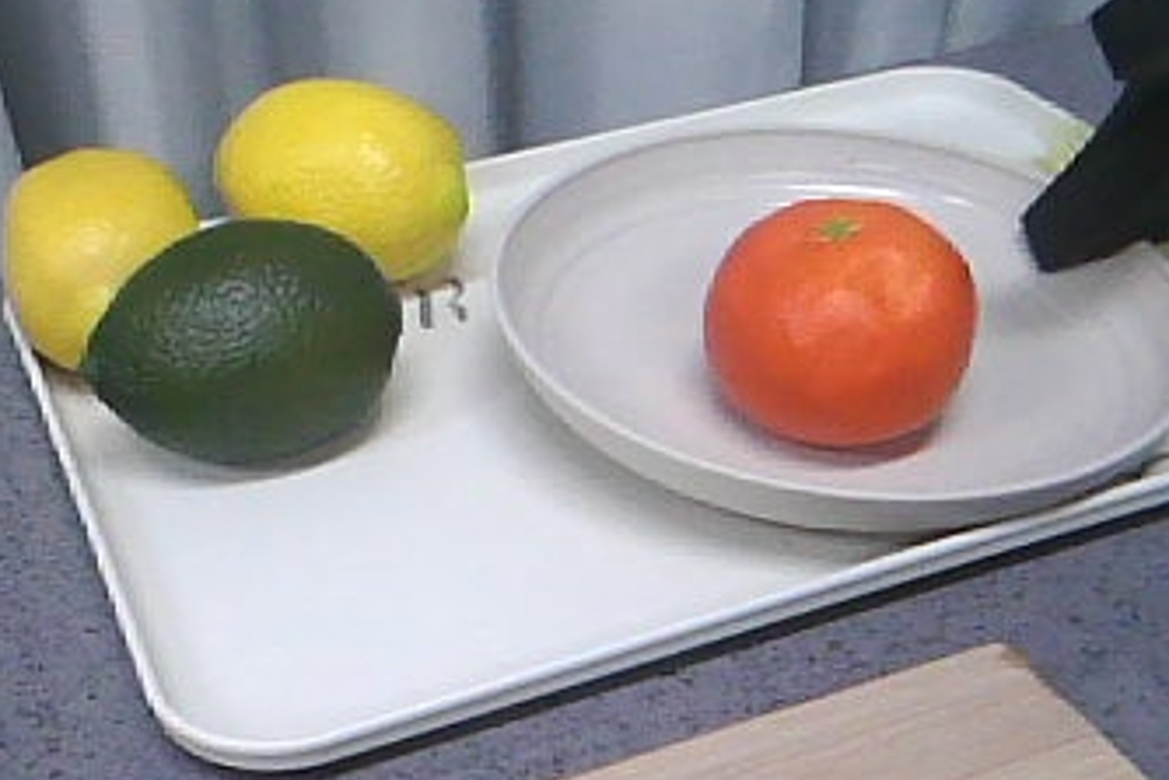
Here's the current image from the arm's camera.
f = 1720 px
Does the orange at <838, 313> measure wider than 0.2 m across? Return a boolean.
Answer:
False
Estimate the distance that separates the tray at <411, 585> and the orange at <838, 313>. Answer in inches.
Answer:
5.0 in
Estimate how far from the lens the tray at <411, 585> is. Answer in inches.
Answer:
17.2 in
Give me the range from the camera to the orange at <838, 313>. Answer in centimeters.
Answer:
43.1 cm
